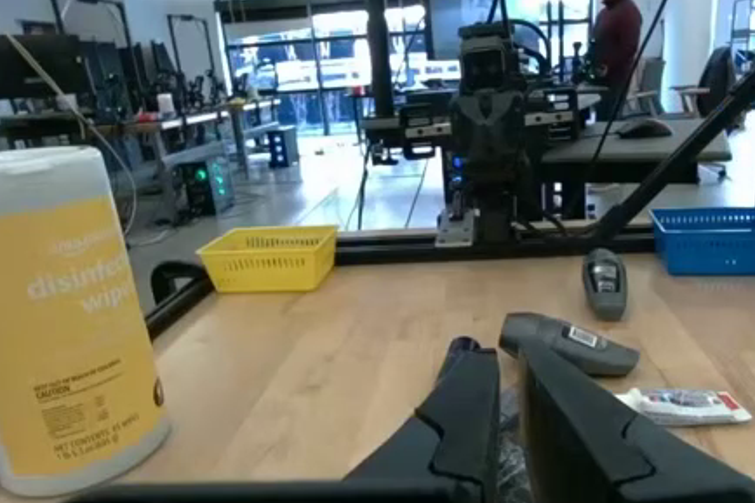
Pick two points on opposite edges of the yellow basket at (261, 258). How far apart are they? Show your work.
Real size ≈ 15.7 cm
Edge pixels: (200, 259), (333, 259)
Apparent size = 333 - 200 = 133 px
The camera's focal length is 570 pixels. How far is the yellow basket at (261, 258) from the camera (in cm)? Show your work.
Depth = focal length × real size / apparent size = 570 × 15.7 / 133 = 67.3 cm
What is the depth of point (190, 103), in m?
4.26
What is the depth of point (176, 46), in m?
4.37
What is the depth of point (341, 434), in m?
0.41
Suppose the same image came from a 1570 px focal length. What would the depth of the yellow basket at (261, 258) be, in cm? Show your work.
Depth = focal length × real size / apparent size = 1570 × 15.7 / 133 = 185.3 cm
